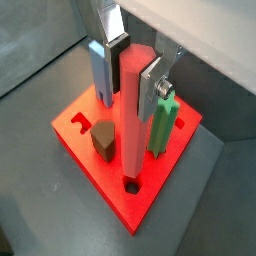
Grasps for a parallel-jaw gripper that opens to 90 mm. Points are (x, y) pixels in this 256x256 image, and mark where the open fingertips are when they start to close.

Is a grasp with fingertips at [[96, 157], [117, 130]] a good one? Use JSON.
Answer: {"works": true}

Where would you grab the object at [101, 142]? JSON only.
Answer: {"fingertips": [[86, 147], [121, 139]]}

